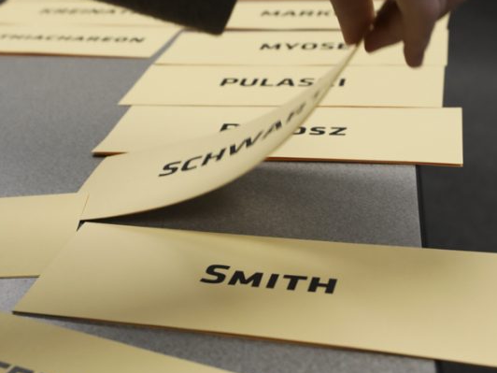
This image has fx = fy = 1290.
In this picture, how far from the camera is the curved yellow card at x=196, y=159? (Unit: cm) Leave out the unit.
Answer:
92.7
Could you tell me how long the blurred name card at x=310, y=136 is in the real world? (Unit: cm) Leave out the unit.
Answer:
26.6
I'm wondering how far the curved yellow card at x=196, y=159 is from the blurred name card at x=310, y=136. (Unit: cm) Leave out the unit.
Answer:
11.3
